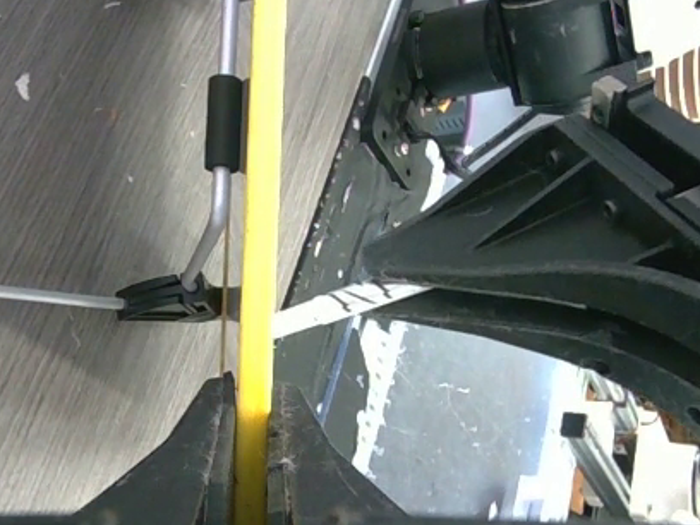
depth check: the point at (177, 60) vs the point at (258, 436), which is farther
the point at (177, 60)
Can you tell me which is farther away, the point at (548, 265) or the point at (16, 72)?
the point at (16, 72)
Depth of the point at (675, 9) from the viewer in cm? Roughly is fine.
roughly 47 cm
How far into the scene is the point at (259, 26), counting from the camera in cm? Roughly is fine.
roughly 13 cm
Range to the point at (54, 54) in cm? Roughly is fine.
roughly 29 cm
